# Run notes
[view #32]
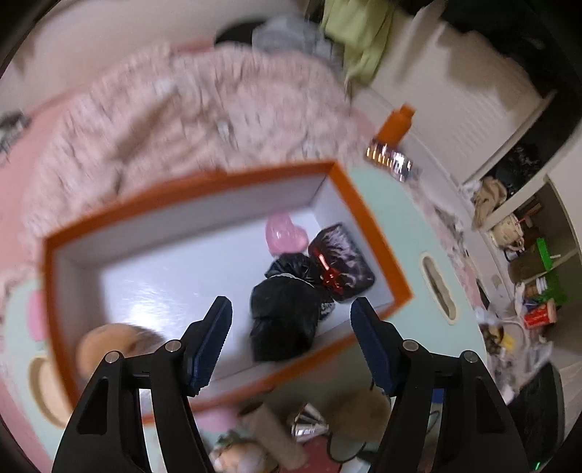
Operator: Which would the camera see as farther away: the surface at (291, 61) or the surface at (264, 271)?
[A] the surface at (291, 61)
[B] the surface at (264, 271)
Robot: A
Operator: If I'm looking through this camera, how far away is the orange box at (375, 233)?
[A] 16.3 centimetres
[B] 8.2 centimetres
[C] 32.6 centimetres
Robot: A
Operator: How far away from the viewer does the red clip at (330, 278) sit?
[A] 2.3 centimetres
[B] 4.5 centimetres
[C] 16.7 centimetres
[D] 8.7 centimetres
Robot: C
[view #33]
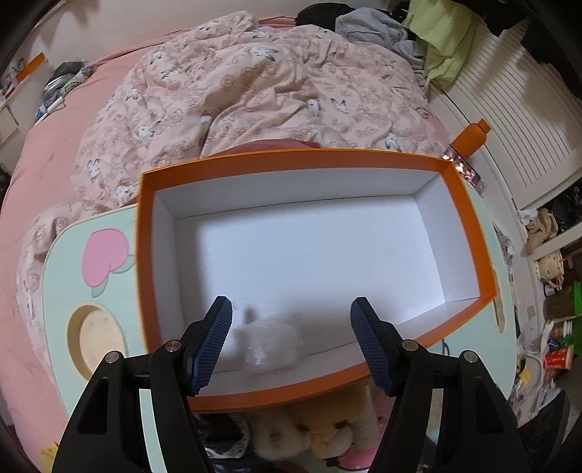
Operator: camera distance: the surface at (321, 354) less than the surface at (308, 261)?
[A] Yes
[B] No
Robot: A
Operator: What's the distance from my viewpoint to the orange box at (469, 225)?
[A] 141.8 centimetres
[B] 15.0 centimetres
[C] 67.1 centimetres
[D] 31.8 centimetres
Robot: B
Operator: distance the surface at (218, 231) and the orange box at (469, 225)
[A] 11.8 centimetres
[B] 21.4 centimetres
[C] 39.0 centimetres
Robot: B
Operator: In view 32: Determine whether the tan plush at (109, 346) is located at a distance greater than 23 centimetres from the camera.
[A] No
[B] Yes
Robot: A
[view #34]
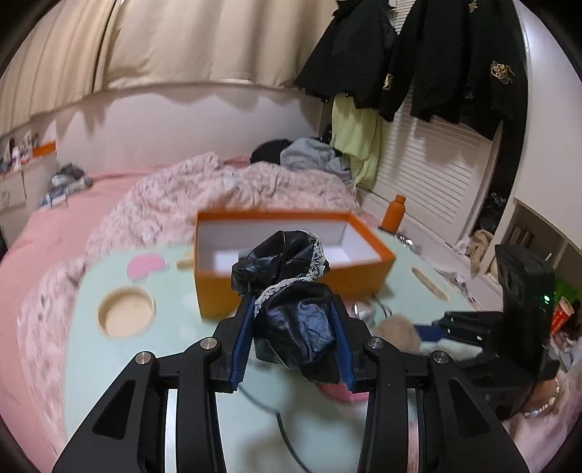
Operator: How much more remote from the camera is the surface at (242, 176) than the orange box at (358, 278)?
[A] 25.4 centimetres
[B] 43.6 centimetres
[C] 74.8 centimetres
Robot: C
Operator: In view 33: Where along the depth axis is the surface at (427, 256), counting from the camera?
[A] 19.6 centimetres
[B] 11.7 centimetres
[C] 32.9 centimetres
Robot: A
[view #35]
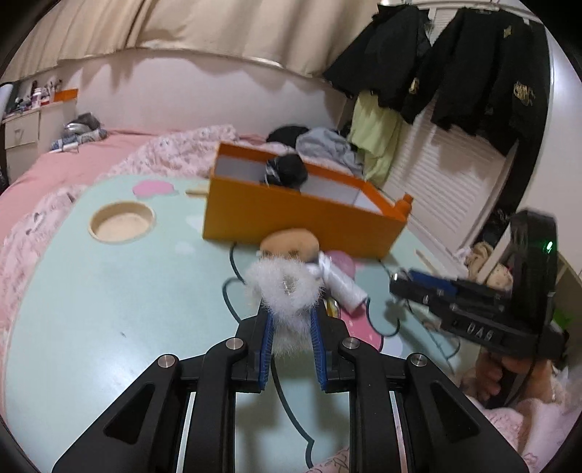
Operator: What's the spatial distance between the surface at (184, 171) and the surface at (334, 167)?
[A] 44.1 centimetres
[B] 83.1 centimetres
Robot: B
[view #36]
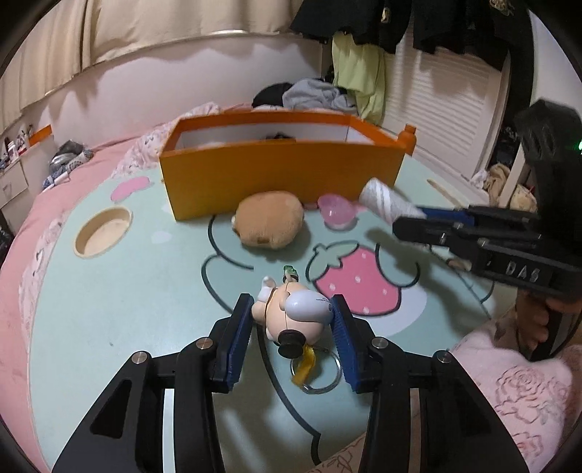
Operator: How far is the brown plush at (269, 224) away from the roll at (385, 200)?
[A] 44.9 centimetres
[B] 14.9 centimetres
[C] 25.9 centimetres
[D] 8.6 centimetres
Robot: D
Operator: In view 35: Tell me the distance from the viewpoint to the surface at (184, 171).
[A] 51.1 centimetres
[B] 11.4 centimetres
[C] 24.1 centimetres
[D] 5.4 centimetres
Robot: A
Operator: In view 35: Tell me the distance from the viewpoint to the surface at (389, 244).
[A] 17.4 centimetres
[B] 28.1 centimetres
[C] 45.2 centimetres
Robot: B
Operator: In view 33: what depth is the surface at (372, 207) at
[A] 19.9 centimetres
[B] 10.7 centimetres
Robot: A
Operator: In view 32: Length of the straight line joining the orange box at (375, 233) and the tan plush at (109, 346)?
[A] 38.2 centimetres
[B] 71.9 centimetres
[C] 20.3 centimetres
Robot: C
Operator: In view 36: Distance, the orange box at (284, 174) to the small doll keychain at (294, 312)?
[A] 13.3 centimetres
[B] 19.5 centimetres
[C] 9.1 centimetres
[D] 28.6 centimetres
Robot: A
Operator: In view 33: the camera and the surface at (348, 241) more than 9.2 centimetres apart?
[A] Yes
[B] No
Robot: A
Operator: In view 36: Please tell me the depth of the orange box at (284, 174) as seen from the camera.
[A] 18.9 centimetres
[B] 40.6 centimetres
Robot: A
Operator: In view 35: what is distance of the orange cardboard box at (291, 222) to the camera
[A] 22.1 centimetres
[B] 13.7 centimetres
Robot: A
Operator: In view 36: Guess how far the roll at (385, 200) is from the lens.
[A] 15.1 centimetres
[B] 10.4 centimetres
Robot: A
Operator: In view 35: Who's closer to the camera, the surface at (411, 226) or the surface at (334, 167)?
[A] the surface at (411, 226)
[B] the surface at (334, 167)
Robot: A
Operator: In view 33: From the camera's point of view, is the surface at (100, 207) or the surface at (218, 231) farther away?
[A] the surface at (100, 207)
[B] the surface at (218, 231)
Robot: A
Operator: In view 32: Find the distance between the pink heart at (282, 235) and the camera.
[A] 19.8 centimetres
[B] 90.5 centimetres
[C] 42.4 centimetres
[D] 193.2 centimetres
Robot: A
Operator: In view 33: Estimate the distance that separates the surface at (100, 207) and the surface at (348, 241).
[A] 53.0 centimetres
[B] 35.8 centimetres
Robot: B
